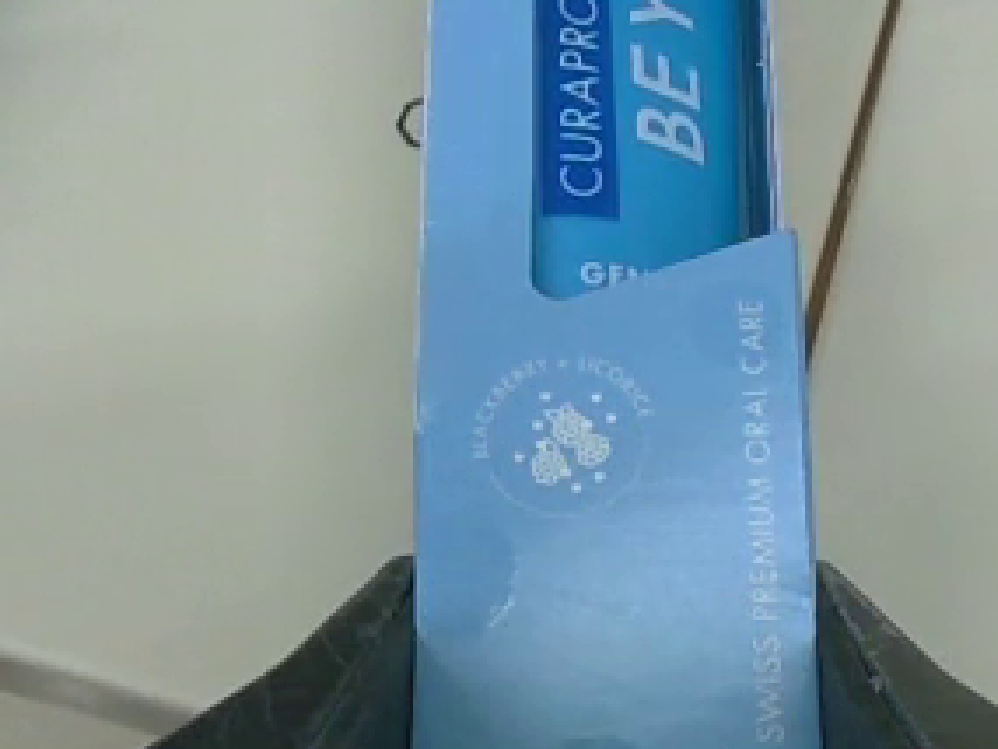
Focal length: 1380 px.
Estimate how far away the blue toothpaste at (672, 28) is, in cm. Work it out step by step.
Real size ~ 2.3 cm
Opposite edges: (539, 27), (746, 29)
Size in the image = sqrt((746 - 539)**2 + (29 - 27)**2) = 207 px
Depth = focal length * real size / size in the image = 1380 * 2.3 / 207 = 15.3 cm
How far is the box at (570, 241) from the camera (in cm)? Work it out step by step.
Real size ~ 3.6 cm
Opposite edges: (425, 241), (793, 241)
Size in the image = 793 - 425 = 368 px
Depth = focal length * real size / size in the image = 1380 * 3.6 / 368 = 13.5 cm
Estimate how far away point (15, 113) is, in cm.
19.3
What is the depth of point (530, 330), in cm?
13.2
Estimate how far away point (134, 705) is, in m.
0.156
